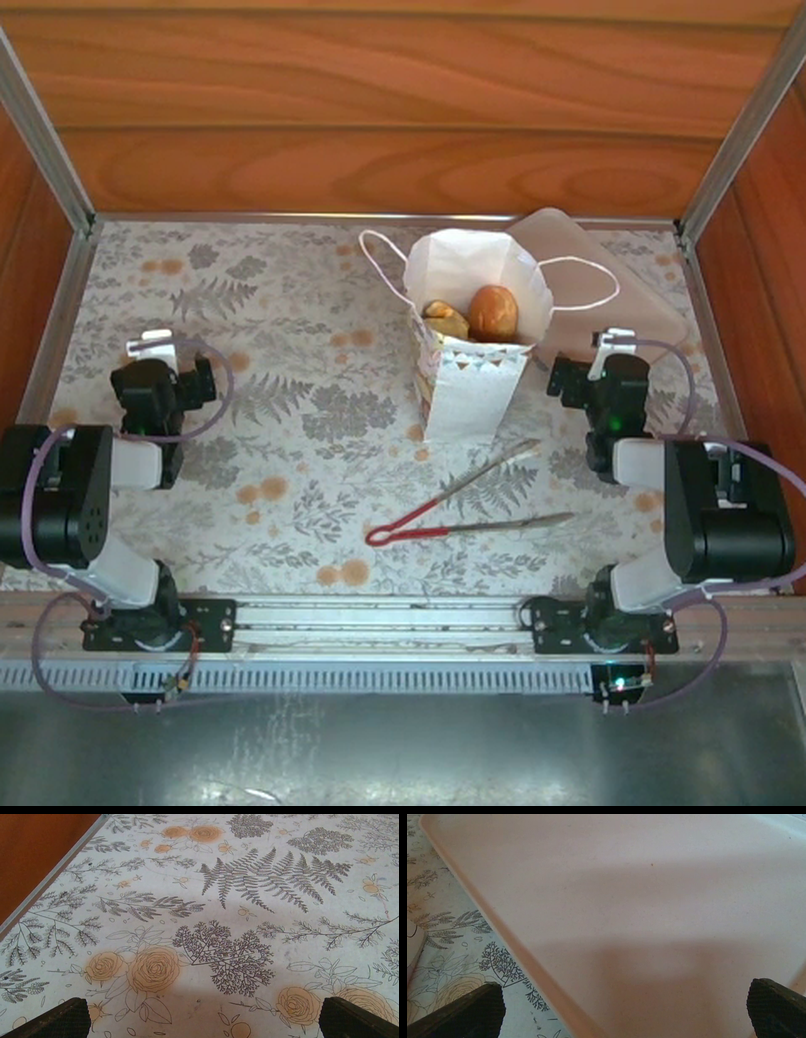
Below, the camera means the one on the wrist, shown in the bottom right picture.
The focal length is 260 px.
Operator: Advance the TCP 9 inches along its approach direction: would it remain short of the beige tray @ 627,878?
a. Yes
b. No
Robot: b.
